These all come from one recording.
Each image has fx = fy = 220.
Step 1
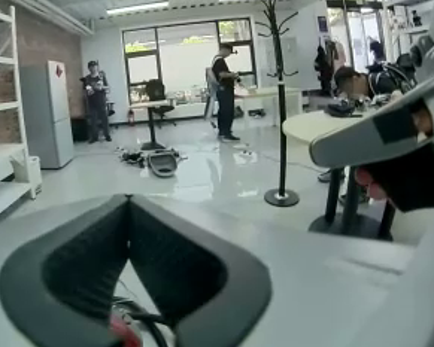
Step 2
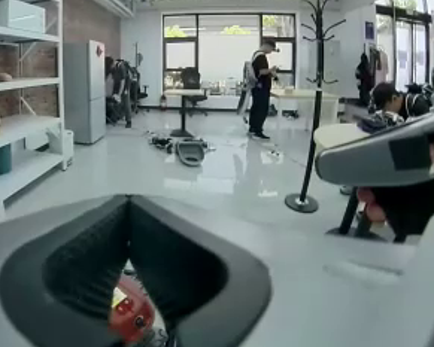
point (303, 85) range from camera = 515 centimeters.
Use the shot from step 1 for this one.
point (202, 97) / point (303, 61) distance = 264 centimeters.
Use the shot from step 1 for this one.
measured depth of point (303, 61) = 518 centimeters.
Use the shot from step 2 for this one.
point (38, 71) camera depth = 174 centimeters.
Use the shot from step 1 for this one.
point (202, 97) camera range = 497 centimeters.
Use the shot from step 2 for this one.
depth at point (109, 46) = 363 centimeters.
